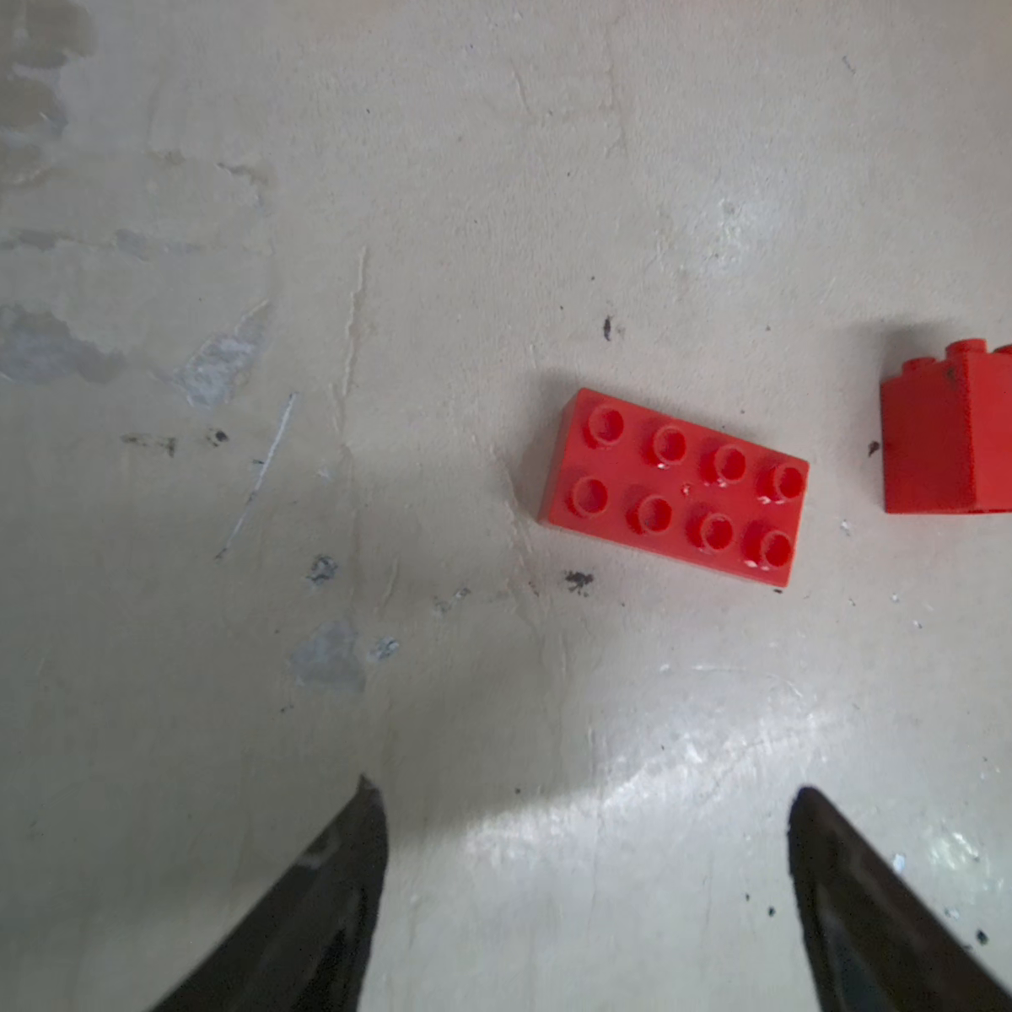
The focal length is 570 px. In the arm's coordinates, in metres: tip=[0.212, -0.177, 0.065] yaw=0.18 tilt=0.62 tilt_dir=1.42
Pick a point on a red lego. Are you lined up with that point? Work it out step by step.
Red lego: pixel (654, 482)
Where the gripper would land, going straight down: (535, 725)
Error right in the image ≈ 0.027 m
Error up in the image ≈ 0.057 m
Image right, in the arm's axes = (cos(yaw), sin(yaw)) = (cos(0.18), sin(0.18)) = (0.984, 0.179)
Image up, in the arm's axes = (-sin(yaw), cos(yaw)) = (-0.179, 0.984)
Move = error right × image right + error up × image up = 0.027 × (0.984, 0.179) + 0.057 × (-0.179, 0.984) = (0.016, 0.061) m
Goal = tip + move = (0.212, -0.177) + (0.016, 0.061) = (0.228, -0.116) m
Distance to move = √(0.016² + 0.061²) = 0.063 m
Lined up (within 0.02 m)? 0.063 ≥ 0.02, so no
